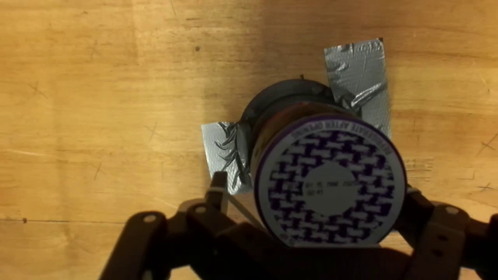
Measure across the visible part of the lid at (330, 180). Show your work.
True span: about 6.4 cm
Opposite edges: (254, 180), (405, 180)
Span in pixels = 405 - 254 = 151 px
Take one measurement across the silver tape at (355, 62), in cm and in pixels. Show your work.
True span: about 4.5 cm
Opposite edges: (333, 95), (387, 87)
Span in pixels = sqrt((387 - 333)^2 + (95 - 87)^2) = 55 px
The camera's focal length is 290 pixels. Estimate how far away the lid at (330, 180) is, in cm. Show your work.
Distance from the camera = focal length * true span / span in pixels = 290 * 6.4 / 151 = 12.3 cm
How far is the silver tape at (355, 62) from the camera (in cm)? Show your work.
Distance from the camera = focal length * true span / span in pixels = 290 * 4.5 / 55 = 23.7 cm
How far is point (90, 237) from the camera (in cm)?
28.0
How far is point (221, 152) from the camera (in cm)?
25.9
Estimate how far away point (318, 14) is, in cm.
23.4
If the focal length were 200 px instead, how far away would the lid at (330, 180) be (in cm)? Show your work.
Distance from the camera = focal length * true span / span in pixels = 200 * 6.4 / 151 = 8.5 cm
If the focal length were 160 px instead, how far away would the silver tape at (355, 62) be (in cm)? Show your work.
Distance from the camera = focal length * true span / span in pixels = 160 * 4.5 / 55 = 13.1 cm
